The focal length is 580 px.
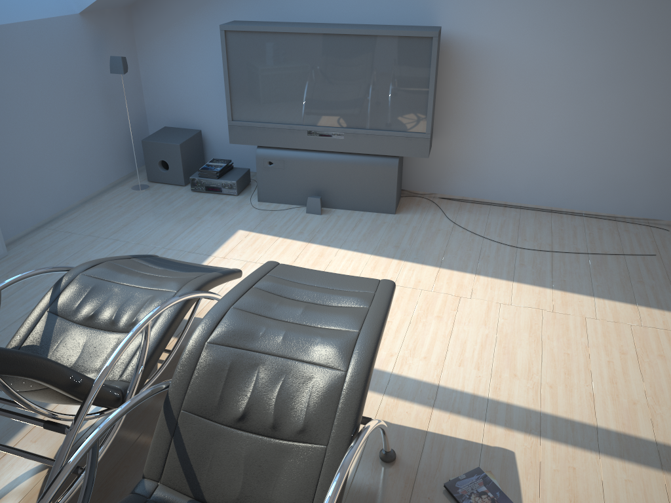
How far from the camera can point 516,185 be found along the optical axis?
4914mm

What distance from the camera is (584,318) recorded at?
3.51 meters

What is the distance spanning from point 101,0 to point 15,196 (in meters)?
1.72

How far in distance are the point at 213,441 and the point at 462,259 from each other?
8.54ft

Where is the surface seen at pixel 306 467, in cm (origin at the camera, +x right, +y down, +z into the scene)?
(-9, 71, 191)

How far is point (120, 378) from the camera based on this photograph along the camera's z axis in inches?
95.3

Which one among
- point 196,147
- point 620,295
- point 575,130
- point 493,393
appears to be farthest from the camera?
point 196,147

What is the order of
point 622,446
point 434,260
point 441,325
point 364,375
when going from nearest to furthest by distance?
point 364,375, point 622,446, point 441,325, point 434,260

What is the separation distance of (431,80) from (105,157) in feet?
9.76

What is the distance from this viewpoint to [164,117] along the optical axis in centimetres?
569

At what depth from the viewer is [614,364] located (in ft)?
10.3

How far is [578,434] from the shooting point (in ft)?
8.78

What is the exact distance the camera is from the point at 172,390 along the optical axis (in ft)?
6.90

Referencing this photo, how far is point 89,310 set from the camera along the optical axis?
2.71 m

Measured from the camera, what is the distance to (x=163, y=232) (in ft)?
14.9

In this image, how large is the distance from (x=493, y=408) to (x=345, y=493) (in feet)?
2.88

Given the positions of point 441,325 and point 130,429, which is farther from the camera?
point 441,325

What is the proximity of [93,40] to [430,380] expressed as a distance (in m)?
3.99

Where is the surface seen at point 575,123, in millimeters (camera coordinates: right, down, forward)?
(1877, -1004, 4554)

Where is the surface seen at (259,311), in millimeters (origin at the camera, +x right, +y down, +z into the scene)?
(-306, 240, 2331)

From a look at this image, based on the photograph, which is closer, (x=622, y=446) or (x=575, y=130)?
(x=622, y=446)

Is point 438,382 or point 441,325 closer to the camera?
point 438,382

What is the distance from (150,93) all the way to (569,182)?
3.92m
